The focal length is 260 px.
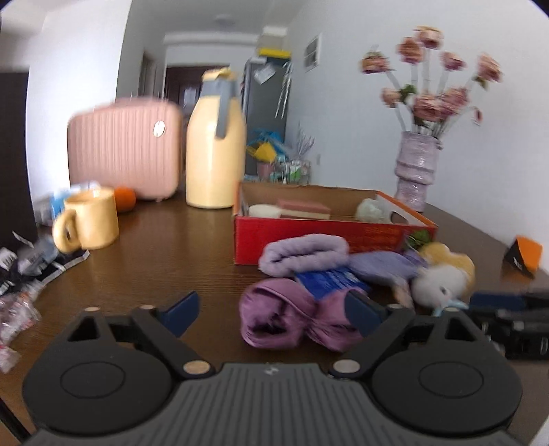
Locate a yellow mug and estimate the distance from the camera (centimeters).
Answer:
[89,223], 32.4 centimeters

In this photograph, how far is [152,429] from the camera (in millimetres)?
34

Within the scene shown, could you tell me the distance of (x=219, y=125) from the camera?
0.478m

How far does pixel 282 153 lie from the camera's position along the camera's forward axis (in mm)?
2573

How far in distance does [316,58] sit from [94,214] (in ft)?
7.670

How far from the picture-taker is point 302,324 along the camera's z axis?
8.32 inches

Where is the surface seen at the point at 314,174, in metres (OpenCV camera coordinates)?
(0.358, -0.467, 2.145)

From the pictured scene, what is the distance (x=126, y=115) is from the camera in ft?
1.554

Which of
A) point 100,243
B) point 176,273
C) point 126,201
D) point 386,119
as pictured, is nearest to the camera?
point 176,273

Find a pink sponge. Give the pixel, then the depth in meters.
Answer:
(304, 208), 0.506 meters

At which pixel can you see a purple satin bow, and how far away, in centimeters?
(284, 319), 21.2 centimeters

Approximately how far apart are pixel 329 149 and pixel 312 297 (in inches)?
71.15

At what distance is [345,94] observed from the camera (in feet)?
5.082

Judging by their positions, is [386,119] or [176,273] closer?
[176,273]

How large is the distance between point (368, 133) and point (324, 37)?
4.050ft

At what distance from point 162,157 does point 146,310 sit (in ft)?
1.737

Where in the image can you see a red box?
(329, 230)

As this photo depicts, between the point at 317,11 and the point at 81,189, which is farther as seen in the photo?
the point at 317,11

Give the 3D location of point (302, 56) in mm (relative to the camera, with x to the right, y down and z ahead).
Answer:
(328, -1900, 2342)

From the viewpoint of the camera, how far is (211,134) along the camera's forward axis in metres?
0.502

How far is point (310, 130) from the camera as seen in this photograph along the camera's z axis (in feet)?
7.341
